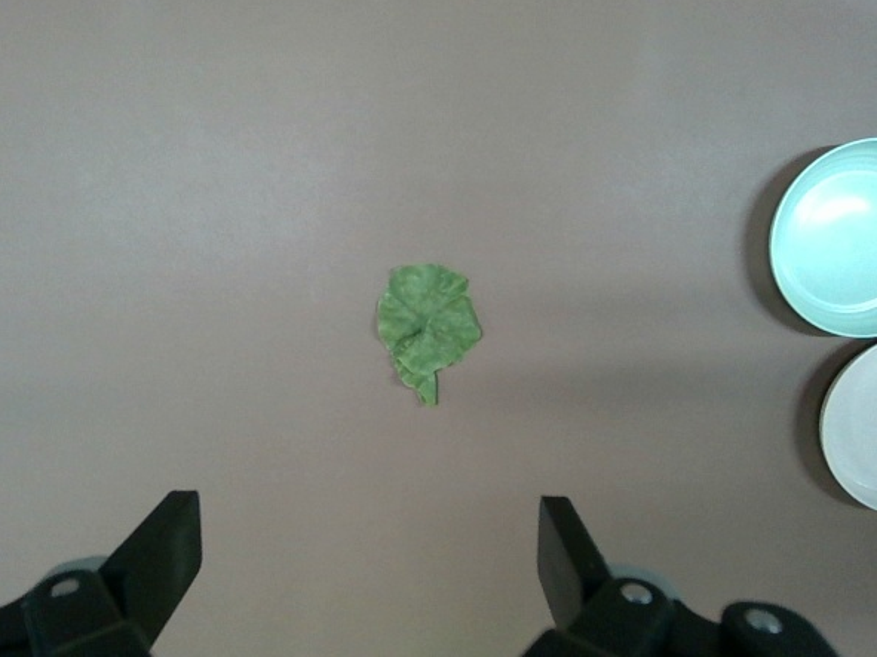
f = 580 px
- lateral correction for the leaf at pixel (426,316): right
- Camera frame vertical offset sign from the gripper axis for the leaf at pixel (426,316): up
- distance camera to the leaf at pixel (426,316) (inches): 24
